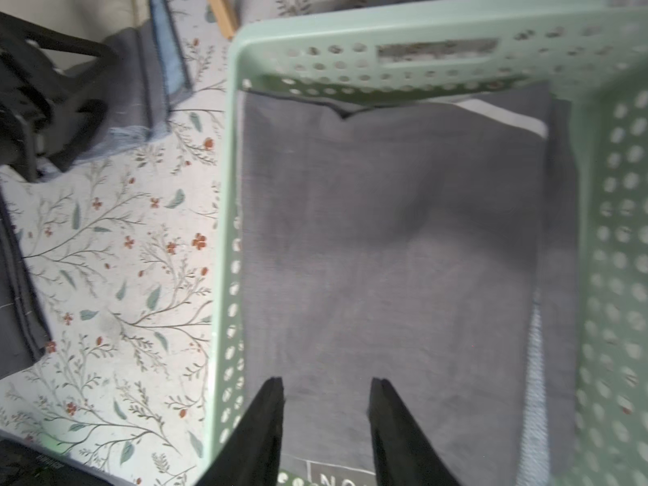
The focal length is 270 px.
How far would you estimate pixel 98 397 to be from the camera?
0.331 metres

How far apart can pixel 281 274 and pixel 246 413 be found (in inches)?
4.30

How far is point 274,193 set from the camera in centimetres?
17.8

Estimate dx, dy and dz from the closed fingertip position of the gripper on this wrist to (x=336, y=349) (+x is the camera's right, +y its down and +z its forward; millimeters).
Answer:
(6, 20, 94)

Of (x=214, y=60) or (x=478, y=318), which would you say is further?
(x=214, y=60)

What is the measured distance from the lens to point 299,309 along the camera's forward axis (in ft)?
0.616

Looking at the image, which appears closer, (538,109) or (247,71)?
(538,109)

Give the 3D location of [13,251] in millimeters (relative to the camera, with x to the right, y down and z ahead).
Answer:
(-395, 10, 356)

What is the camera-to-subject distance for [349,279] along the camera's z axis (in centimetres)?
18.1

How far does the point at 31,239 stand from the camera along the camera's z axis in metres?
0.353

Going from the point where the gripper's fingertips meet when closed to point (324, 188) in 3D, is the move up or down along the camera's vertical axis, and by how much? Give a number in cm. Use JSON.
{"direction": "up", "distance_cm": 8.2}

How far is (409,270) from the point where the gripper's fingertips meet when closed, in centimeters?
10.0

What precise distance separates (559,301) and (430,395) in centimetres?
10.0

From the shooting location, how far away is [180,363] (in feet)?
0.975

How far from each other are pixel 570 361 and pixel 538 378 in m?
0.023

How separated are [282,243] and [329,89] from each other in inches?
4.69

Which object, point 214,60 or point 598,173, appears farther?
point 214,60

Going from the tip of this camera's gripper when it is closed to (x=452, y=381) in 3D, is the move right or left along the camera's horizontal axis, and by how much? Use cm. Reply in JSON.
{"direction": "right", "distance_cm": 7.8}

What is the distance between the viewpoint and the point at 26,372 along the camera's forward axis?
36.4 cm

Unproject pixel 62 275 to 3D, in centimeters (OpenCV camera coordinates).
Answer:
(-31.8, 3.7, 34.0)

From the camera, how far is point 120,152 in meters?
0.308

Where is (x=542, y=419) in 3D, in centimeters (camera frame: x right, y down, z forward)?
(13.5, 10.2, 16.7)

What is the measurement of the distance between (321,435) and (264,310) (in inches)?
3.90

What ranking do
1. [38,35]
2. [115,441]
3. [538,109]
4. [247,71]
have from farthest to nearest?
1. [115,441]
2. [38,35]
3. [247,71]
4. [538,109]

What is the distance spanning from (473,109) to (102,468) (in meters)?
0.510

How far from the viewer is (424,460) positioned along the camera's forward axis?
60 millimetres

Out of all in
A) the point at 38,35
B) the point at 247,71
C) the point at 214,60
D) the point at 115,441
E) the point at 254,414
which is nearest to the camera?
the point at 254,414
